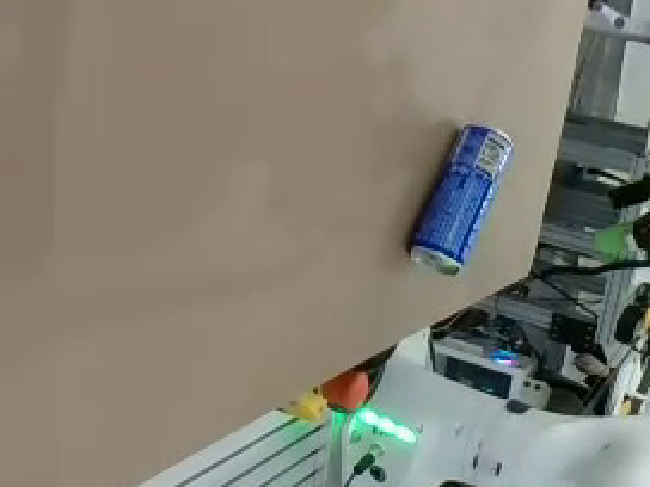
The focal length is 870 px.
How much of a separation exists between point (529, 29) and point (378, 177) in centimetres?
30.8

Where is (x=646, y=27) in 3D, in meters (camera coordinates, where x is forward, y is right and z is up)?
(2.536, 0.976, 0.703)

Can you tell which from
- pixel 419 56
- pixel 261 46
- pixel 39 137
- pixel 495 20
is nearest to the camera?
pixel 39 137

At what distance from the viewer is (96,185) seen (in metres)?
0.43

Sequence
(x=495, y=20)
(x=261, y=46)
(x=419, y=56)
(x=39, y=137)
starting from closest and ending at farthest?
(x=39, y=137), (x=261, y=46), (x=419, y=56), (x=495, y=20)

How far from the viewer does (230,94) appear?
0.50 m

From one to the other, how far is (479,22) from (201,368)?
418mm

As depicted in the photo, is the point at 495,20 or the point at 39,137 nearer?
the point at 39,137

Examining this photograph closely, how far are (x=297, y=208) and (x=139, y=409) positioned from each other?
0.583 ft

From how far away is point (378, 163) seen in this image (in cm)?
67.5

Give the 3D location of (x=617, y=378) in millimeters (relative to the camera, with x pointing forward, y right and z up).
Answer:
(2822, 999, -450)

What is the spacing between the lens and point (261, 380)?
0.61 metres

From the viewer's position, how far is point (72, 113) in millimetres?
405

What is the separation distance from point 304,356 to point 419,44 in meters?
0.26

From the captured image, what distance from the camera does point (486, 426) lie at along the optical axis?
957mm

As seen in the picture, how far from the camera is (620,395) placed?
9.516 ft

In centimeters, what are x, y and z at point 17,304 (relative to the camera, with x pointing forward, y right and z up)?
(40.3, -14.9, -2.6)

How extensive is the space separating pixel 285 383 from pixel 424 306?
0.23 m

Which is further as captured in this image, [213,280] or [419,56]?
[419,56]

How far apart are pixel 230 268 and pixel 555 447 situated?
0.53m

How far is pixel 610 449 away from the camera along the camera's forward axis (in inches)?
34.26

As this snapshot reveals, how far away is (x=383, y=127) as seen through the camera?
0.67 meters
